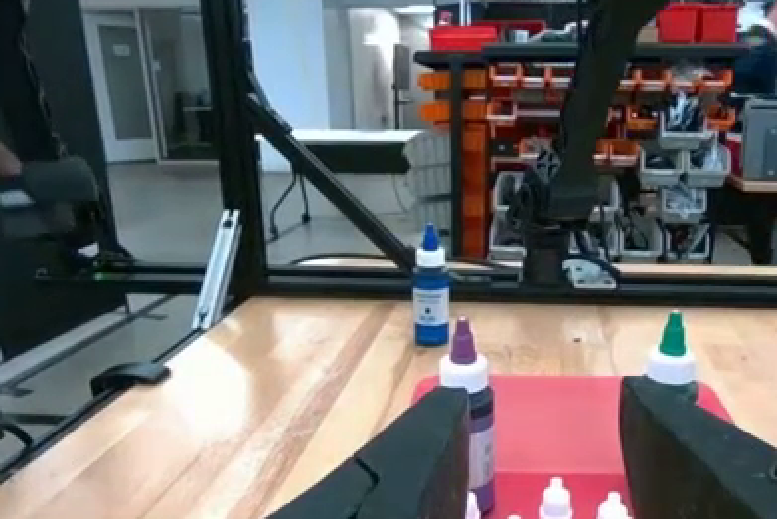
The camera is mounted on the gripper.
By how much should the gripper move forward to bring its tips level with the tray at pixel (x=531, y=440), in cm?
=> 26.7 cm
